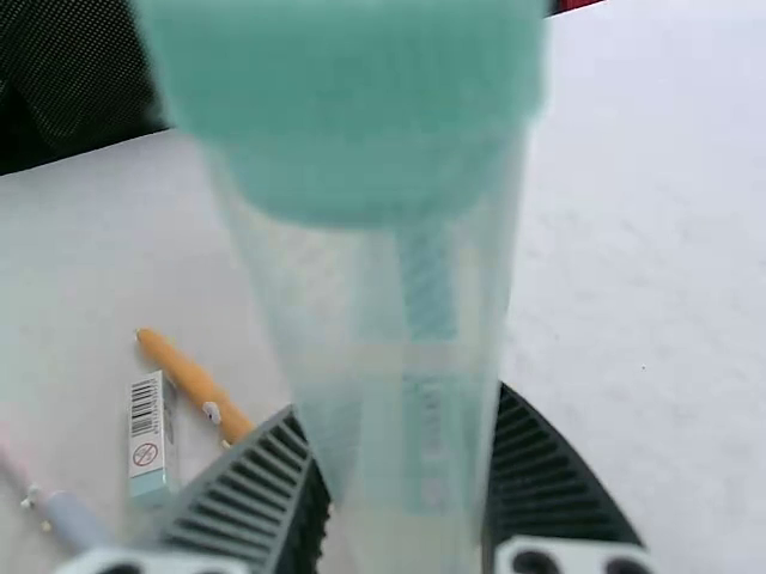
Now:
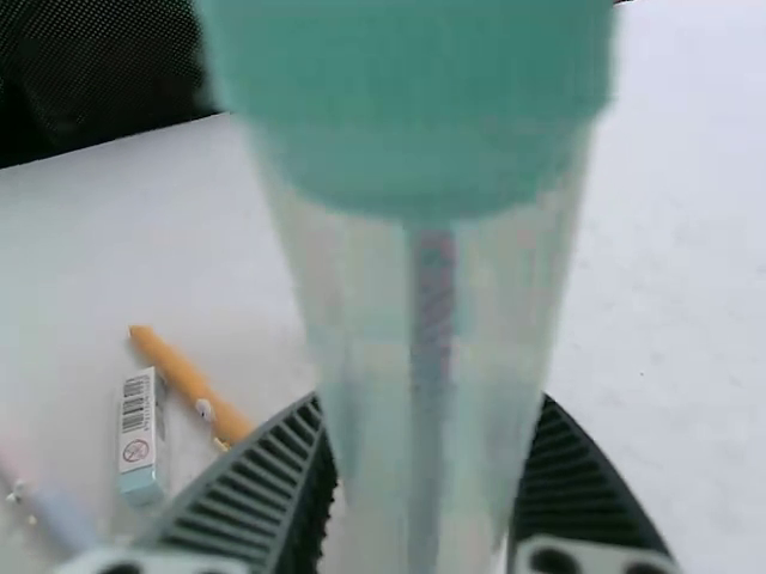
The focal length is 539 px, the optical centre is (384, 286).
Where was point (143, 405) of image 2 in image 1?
[151, 409]
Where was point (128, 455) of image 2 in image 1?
[138, 458]
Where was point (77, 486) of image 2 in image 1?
[88, 490]
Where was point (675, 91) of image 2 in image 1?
[674, 83]
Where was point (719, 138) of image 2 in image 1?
[718, 130]
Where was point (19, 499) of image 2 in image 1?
[33, 504]
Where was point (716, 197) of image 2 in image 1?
[715, 191]
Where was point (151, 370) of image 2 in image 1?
[158, 374]
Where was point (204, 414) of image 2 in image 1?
[211, 416]
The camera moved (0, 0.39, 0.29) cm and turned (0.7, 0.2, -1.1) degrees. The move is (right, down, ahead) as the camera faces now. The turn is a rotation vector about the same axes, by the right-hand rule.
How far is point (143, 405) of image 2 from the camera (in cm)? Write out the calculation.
Same point in image 1: (151, 409)
Lens distortion: small
With the camera's turn undone = (151, 409) rotated by (-0.7, -0.2, 1.1) degrees = (146, 412)
Shift in y = 412 − 405 = 7 px, too small to triangulate
Depth ≈ 24.8 cm
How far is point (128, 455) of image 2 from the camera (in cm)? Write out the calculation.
Same point in image 1: (138, 458)
Lens distortion: small
With the camera's turn undone = (138, 458) rotated by (-0.7, -0.2, 1.1) degrees = (131, 461)
Shift in y = 461 − 455 = 6 px, too small to triangulate
Depth ≈ 23.2 cm
